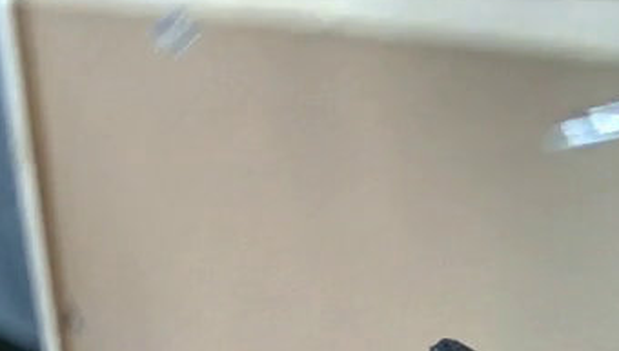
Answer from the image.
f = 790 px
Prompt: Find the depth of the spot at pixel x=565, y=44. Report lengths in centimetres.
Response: 22

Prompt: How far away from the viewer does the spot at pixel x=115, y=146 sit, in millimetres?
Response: 378

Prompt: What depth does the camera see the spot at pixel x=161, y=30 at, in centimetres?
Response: 33

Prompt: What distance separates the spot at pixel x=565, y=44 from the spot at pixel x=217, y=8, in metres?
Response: 0.14

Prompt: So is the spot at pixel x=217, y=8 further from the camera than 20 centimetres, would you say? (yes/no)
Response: Yes.

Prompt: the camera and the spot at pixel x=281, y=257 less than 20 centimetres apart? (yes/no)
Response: No.

